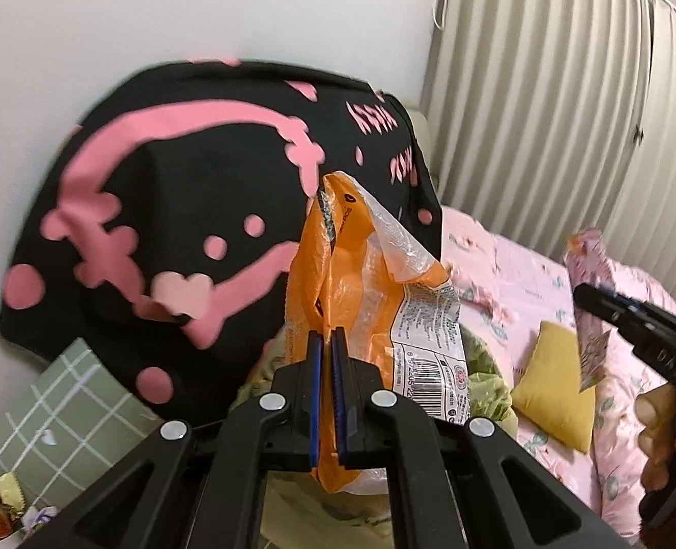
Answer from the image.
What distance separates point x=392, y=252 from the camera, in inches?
6.1 inches
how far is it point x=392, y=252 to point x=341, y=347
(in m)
0.063 metres
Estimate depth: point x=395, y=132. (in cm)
69.4 centimetres
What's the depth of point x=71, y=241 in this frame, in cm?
18.4 centimetres
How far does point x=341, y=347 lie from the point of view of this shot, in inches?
4.3 inches
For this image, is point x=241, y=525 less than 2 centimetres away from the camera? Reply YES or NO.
NO
